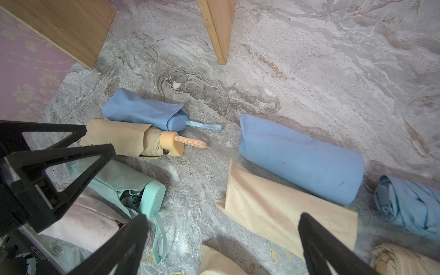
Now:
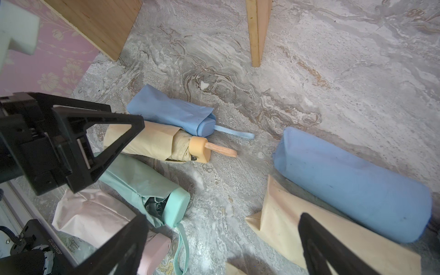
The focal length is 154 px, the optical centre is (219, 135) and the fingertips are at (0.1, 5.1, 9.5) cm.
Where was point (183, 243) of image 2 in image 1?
[160, 232]
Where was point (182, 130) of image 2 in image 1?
[154, 126]
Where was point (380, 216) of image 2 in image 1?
[323, 183]
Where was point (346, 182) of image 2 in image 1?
[295, 157]
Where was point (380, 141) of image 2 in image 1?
[328, 121]
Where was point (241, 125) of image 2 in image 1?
[211, 118]
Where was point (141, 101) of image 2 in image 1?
[115, 104]
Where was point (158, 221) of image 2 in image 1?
[134, 212]
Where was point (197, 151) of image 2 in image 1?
[168, 144]
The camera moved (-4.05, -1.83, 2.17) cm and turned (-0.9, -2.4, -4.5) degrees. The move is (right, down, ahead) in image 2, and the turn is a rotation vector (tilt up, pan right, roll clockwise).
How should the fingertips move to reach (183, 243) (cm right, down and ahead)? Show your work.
Same point in image 1: (160, 232)
Lens distortion: small
Corrected for the turn = (160, 232) rotated by (0.9, 2.4, 4.5) degrees = (161, 223)
Shift in x = 161 - 183 = -22 px
Pixels from centre = 161 - 219 = -58 px
Depth = (focal length · move right - pixels from centre · move ahead) / shift = (154 · (-4.05) - (-58) · 2.17) / (-22) = (-623.7 - (-125.86)) / (-22) = -497.84 / (-22) = 22.6 cm
Right of the camera ≈ -5.3 cm
Down from the camera ≈ 14.8 cm
From the fingertips = (right, down, depth) - fingertips = (-5.3, 14.8, 22.6) - (0.1, 5.1, 9.5) = (-5.4, 9.7, 13.1) cm
Between the fingers? no
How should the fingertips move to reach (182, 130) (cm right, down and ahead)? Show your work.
Same point in image 1: (154, 126)
Lens distortion: small
Corrected for the turn = (154, 126) rotated by (0.9, 2.4, 4.5) degrees = (162, 119)
Shift in x = 162 - 182 = -20 px
Pixels from centre = 162 - 219 = -57 px
Depth = (focal length · move right - pixels from centre · move ahead) / shift = (154 · (-4.05) - (-57) · 2.17) / (-20) = (-623.7 - (-123.69)) / (-20) = -500.01 / (-20) = 25.0 cm
Right of the camera = (x - centre x) · depth / focal length = (182 - 219) · 25.0 / 154 = -6.0 cm
Down from the camera = (y - centre y) · depth / focal length = (130 - 135) · 25.0 / 154 = -0.8 cm
From the fingertips = (right, down, depth) - fingertips = (-6.0, -0.8, 25.0) - (0.1, 5.1, 9.5) = (-6.1, -5.9, 15.5) cm
Between the fingers? no
